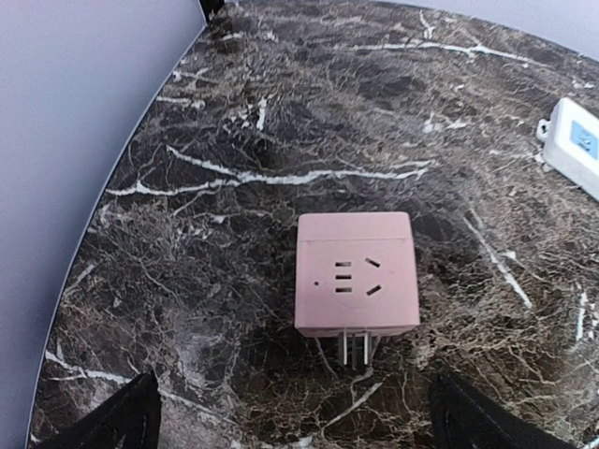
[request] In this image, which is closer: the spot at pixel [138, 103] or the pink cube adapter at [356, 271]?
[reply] pink cube adapter at [356, 271]
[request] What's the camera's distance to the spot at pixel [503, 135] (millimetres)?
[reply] 241
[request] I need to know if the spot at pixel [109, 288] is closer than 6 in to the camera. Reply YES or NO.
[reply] NO
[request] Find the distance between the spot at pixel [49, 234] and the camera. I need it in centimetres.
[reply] 25.1
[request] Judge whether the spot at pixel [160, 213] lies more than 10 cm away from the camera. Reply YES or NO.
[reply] YES
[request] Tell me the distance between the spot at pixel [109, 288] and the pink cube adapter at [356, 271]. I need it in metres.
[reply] 0.195
